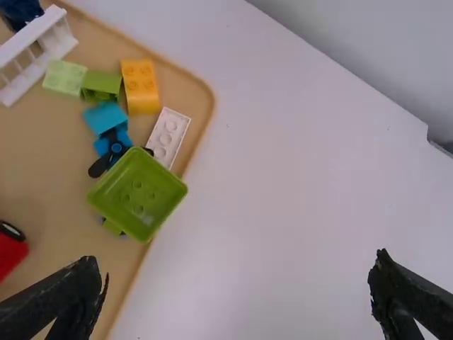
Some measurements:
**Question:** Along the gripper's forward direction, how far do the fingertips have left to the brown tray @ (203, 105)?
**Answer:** About 25.8 cm.

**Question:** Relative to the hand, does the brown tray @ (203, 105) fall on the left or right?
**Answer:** Left.

